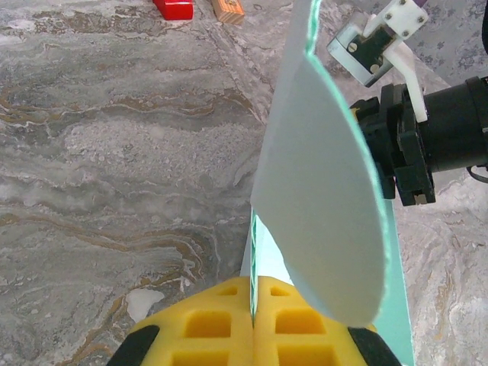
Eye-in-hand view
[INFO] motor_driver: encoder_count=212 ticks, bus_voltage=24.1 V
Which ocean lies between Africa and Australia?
The Indian Ocean lies between Africa and Australia.
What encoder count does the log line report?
The log line reports an encoder count of 212 ticks.
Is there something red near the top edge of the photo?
Yes, a small red object is partly visible at the top edge.
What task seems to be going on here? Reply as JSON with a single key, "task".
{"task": "handling or folding a thin, pale green sheet-like object"}
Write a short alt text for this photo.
Yellow gripper fingers meet a pale mint-green sheet-like object on a grey and brown marbled surface, with a black robotic device at the right.
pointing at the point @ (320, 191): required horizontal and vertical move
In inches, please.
right by 0 inches, up by 2 inches
